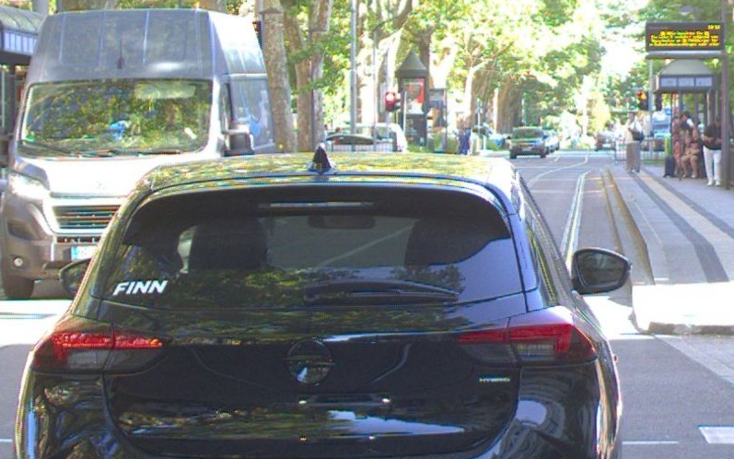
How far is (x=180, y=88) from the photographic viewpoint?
29.6 meters

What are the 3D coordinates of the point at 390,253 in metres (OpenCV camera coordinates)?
(0.06, 0.06, 8.44)

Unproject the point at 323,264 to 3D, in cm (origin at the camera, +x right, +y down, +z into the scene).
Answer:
(-11, 9, 844)

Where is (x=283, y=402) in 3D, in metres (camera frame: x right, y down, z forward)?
(-0.21, 0.44, 8.10)

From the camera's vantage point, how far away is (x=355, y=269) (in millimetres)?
8287

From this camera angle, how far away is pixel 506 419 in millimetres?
8154

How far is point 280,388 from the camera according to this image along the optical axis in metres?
8.14

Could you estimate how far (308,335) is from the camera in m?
8.09

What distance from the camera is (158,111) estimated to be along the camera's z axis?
112 feet

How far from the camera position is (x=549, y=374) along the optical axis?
826 cm

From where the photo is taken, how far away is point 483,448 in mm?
8097

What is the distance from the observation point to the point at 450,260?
8.38 metres

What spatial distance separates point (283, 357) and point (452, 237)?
68 cm

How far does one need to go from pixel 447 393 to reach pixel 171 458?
74 centimetres
